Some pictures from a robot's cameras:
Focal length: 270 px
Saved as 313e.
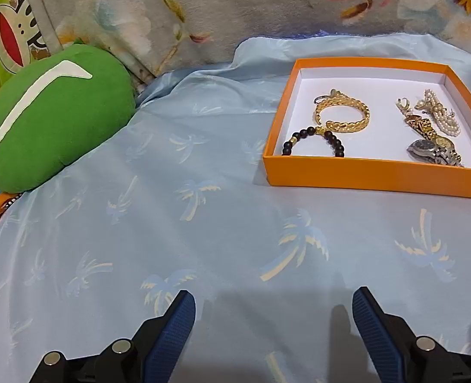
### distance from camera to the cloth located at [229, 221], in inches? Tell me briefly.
7.5 inches, roughly.

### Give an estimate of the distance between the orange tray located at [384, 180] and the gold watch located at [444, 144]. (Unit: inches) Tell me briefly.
Just about 3.5 inches.

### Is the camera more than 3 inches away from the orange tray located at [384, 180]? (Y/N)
Y.

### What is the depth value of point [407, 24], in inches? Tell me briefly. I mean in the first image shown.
Around 11.5 inches.

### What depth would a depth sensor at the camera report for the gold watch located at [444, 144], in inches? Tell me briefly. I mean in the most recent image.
It's roughly 7.1 inches from the lens.

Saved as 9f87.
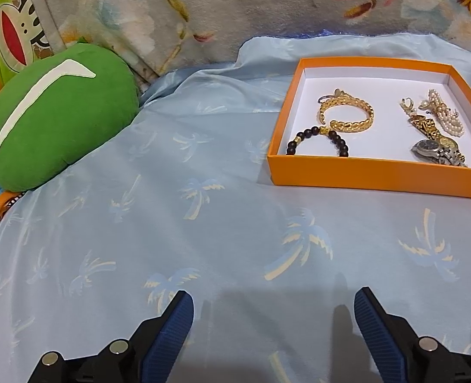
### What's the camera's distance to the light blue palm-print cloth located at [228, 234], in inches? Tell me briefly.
Approximately 7.1 inches.

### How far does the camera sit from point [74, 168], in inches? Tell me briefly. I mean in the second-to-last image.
Maybe 14.0 inches.

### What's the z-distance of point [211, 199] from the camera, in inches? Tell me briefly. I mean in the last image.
Depth: 8.3 inches.

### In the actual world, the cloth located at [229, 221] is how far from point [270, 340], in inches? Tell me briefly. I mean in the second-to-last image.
The distance is about 3.6 inches.

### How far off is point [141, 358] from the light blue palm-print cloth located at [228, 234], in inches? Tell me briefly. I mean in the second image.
Around 4.7 inches, point to point.

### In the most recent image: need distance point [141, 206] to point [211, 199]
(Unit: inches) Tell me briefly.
Around 2.8 inches.

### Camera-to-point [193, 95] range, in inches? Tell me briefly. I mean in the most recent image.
Around 15.2 inches.

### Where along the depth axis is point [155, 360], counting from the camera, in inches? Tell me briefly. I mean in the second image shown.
The camera is 2.7 inches from point [155, 360].

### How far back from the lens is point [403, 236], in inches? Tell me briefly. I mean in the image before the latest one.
About 5.6 inches from the camera.

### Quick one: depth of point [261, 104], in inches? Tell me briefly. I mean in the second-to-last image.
Somewhere near 12.7 inches.

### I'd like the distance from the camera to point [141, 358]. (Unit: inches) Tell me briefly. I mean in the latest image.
Roughly 2.6 inches from the viewpoint.

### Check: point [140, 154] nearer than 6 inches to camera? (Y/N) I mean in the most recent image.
N.

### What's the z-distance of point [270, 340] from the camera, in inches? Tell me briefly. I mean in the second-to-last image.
I'd say 4.6 inches.

